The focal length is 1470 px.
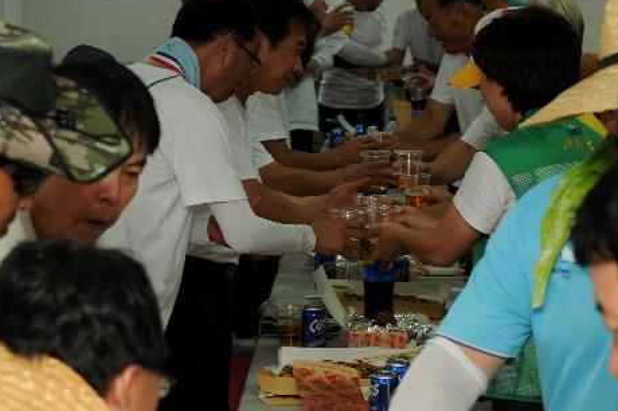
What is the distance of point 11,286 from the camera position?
1.91 metres

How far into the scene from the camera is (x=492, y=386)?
3.56 metres

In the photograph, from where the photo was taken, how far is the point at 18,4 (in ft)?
33.7

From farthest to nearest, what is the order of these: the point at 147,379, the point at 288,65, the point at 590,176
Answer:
the point at 288,65 → the point at 590,176 → the point at 147,379

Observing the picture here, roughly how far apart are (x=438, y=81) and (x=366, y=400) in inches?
165

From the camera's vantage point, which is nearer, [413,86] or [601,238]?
[601,238]

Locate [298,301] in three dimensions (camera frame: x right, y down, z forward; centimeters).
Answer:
(-3, 31, 469)

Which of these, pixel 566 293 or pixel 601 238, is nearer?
pixel 601 238

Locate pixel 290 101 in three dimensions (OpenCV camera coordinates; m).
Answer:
(-0.11, -0.60, 8.52)

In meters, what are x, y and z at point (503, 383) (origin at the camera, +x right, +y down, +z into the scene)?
(0.47, 0.43, 3.55)

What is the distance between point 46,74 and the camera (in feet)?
7.18

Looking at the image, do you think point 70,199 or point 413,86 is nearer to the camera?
point 70,199

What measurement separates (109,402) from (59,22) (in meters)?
10.6

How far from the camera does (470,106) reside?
7.23 metres

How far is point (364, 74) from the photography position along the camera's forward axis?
32.4ft

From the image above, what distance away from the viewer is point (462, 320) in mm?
2555

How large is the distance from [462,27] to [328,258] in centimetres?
209

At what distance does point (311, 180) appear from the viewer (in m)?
6.18

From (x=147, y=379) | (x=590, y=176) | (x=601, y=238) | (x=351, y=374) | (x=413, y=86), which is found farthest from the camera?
(x=413, y=86)

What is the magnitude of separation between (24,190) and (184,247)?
6.14 ft

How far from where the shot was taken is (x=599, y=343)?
2.37 meters

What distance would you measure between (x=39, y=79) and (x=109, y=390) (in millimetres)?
511

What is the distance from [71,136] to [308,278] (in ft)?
10.0
